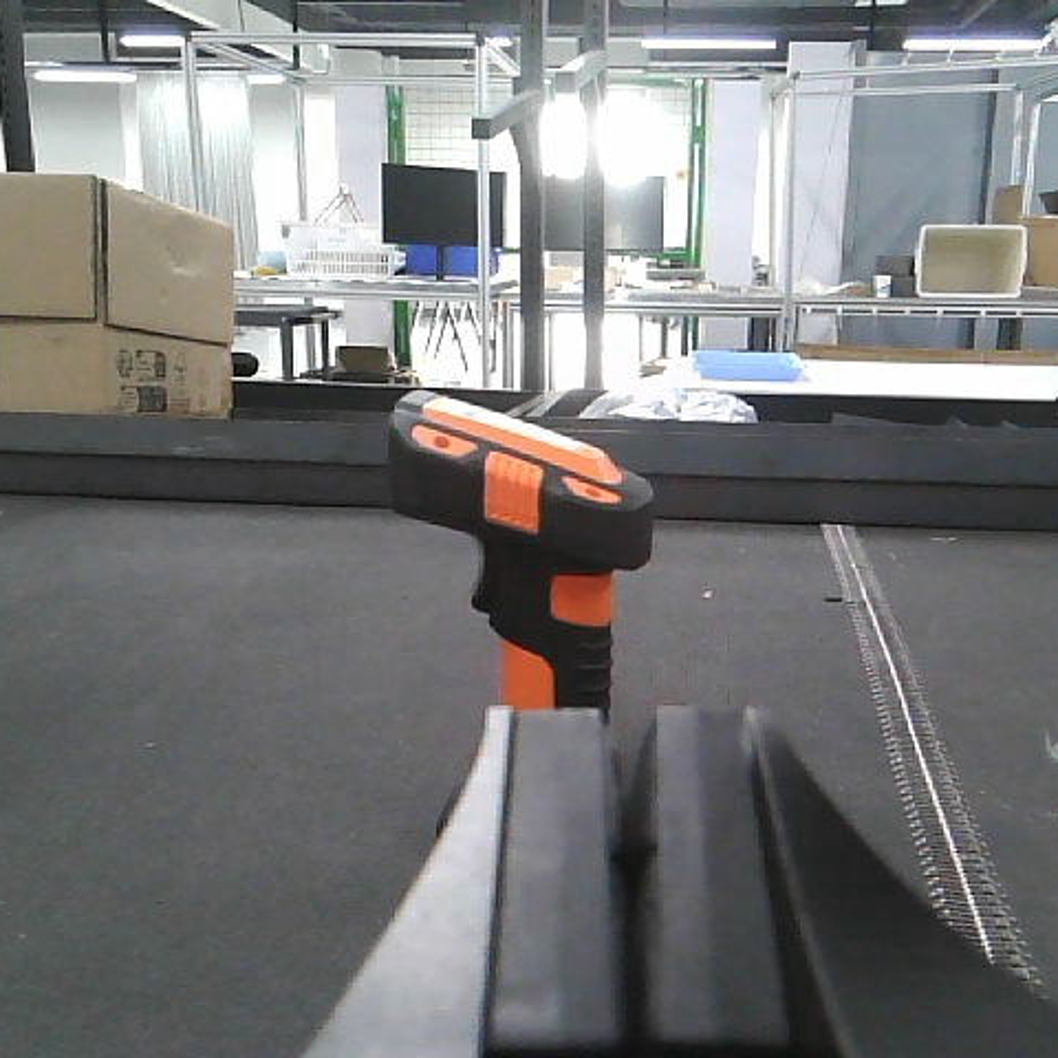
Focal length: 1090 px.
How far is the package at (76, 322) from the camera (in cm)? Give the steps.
Actual size ≈ 21.2 cm
Edges: (75, 410), (80, 176)
Size in the image = sqrt((80 - 75)^2 + (410 - 176)^2) = 234 px
Distance = focal length * actual size / size in the image = 1090 * 21.2 / 234 = 98.8 cm
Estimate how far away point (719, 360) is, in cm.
238.1
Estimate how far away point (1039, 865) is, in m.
0.445
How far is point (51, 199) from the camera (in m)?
0.981
